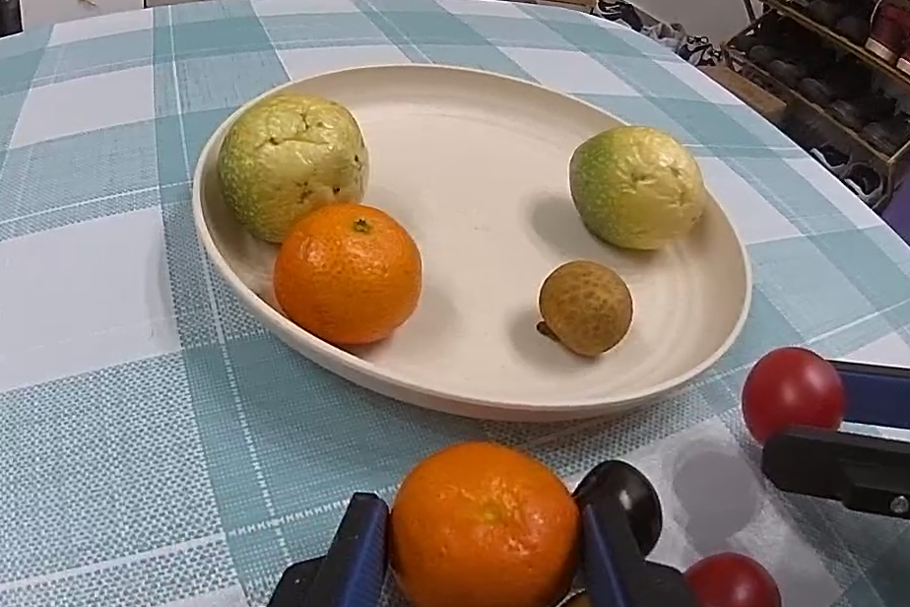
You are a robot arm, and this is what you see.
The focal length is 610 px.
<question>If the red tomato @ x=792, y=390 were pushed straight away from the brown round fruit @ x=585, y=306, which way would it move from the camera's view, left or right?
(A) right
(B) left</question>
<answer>(A) right</answer>
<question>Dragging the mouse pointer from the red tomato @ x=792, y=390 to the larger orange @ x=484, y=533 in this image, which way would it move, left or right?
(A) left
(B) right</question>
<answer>(A) left</answer>
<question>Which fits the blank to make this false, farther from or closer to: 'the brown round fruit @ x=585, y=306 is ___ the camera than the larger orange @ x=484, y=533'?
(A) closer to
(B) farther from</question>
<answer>(A) closer to</answer>
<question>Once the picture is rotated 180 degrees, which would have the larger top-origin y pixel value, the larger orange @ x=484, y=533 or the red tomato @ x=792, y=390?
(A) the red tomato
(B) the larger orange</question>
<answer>(A) the red tomato</answer>
